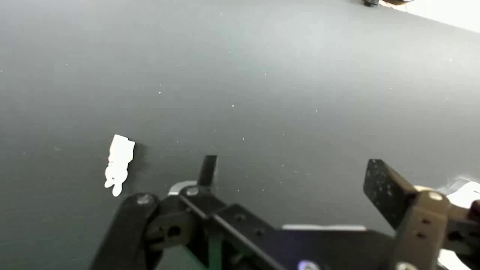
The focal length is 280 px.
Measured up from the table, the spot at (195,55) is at 0.0 cm.
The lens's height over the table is 46.5 cm.
